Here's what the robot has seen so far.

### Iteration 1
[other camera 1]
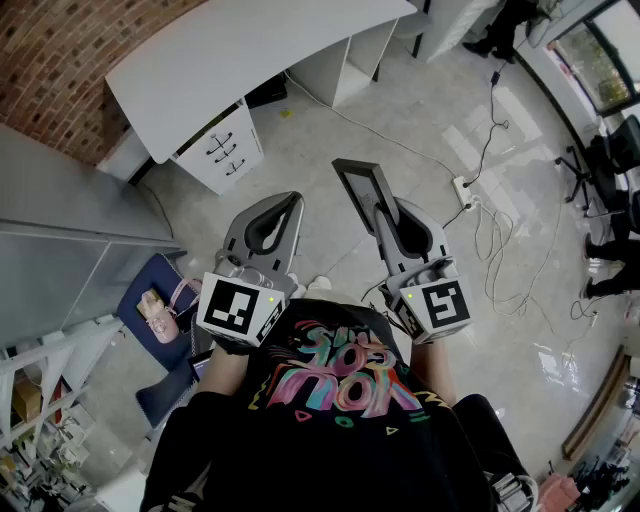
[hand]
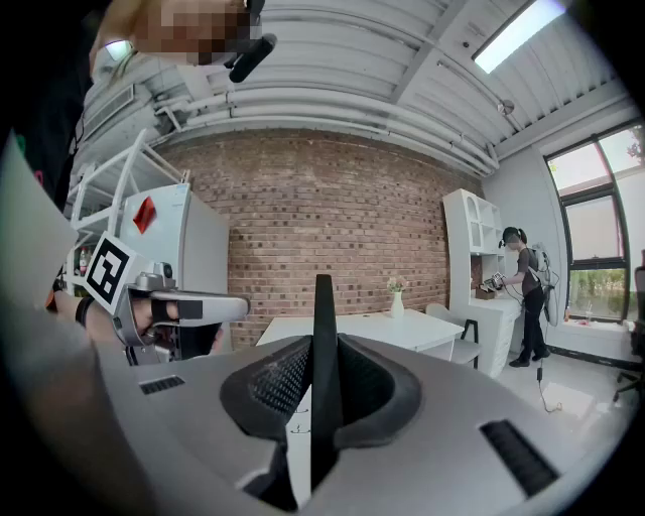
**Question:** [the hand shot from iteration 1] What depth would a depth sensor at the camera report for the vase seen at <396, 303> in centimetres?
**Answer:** 112 centimeters


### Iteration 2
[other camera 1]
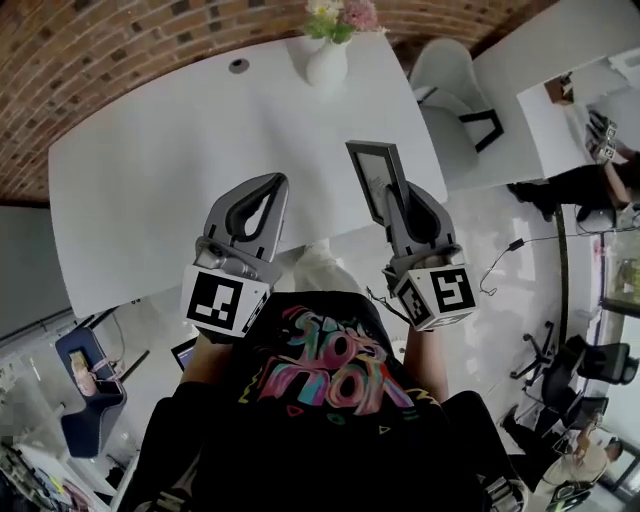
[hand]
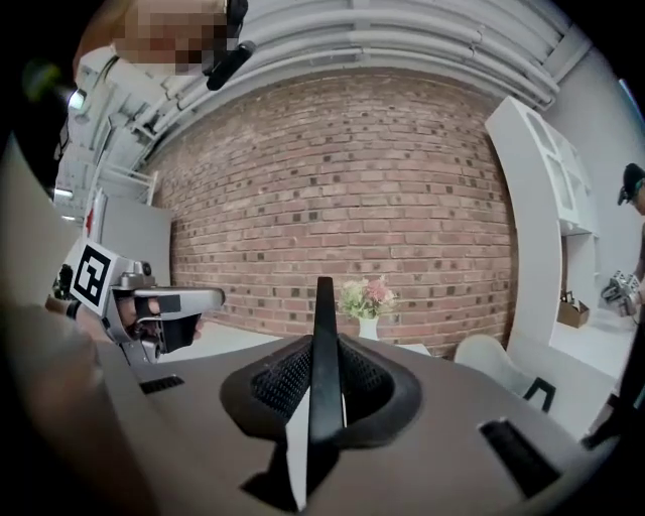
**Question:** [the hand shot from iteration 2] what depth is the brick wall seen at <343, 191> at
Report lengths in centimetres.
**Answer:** 69 centimeters

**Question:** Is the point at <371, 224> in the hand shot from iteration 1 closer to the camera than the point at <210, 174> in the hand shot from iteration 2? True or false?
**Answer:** False

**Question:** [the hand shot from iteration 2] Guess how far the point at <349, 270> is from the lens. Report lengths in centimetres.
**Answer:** 68 centimeters

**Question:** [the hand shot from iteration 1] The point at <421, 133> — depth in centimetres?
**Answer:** 123 centimeters

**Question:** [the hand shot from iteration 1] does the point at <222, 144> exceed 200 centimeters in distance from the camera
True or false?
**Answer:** False

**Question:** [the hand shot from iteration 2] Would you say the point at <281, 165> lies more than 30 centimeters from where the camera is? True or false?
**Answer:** True

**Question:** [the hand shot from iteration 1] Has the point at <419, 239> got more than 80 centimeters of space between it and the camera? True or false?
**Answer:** True

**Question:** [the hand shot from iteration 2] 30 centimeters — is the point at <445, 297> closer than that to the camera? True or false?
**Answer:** False

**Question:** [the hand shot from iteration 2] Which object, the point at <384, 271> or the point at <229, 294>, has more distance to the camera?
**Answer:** The point at <229, 294>

